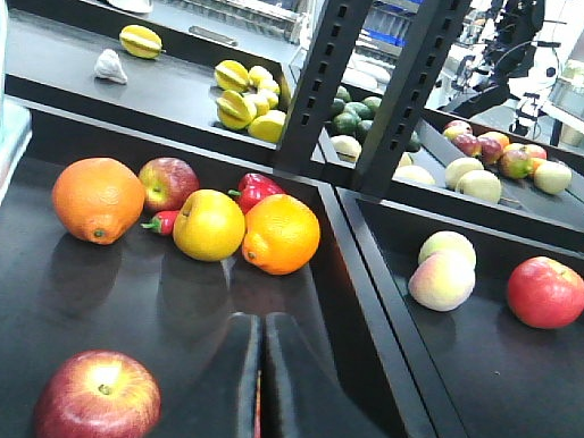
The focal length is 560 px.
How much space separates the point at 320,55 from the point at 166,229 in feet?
1.026

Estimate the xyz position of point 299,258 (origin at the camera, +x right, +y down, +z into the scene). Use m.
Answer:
(0.009, 0.048, 0.658)

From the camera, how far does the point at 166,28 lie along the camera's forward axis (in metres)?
1.456

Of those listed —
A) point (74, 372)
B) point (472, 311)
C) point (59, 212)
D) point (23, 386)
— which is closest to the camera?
point (74, 372)

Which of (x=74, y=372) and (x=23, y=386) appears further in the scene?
(x=23, y=386)

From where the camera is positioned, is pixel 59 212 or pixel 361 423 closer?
pixel 361 423

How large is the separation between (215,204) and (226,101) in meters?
0.524

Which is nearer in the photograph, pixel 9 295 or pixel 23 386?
pixel 23 386

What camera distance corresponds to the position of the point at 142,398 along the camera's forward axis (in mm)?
353

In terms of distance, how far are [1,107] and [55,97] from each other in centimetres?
47.9

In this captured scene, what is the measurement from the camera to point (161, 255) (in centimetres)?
64.2

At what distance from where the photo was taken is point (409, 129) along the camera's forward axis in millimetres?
804

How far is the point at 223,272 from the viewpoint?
652 millimetres

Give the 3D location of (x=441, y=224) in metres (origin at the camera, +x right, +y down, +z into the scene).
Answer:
(0.222, 0.009, 0.844)

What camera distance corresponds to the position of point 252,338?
4.00 inches

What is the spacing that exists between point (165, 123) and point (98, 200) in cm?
30.1

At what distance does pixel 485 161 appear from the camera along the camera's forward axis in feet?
4.832

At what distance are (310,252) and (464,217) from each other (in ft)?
1.319

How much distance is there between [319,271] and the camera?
68.8 centimetres

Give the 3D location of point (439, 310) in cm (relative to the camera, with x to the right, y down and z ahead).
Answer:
(18.6, 11.7, 72.0)

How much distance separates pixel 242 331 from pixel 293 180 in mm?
697

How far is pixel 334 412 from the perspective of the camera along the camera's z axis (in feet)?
0.260

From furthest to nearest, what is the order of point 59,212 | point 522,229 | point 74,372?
1. point 522,229
2. point 59,212
3. point 74,372
